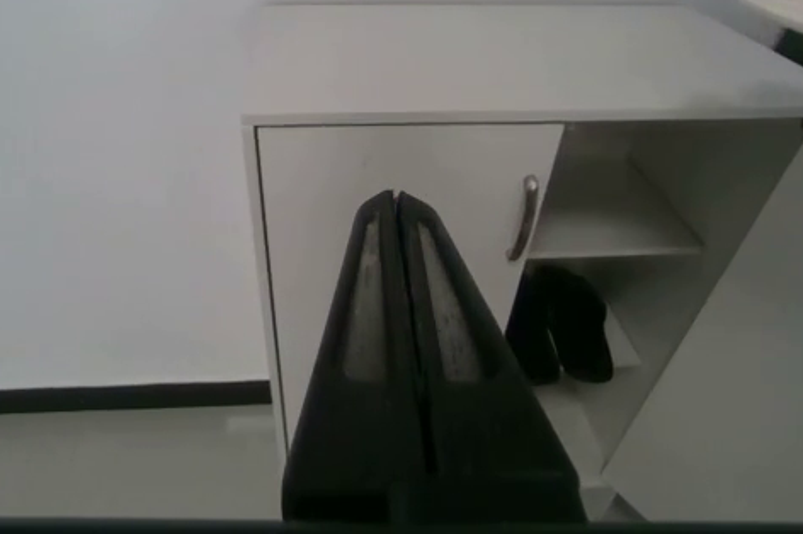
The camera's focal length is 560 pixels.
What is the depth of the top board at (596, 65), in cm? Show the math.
True size ≈ 49.6 cm
Edge pixels: (250, 65), (797, 65)
Size in pixels = 797 - 250 = 547 px
Distance = focal length * true size / size in pixels = 560 * 49.6 / 547 = 50.8 cm
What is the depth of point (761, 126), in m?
0.529
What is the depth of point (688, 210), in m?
0.644
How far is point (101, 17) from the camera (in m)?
0.610
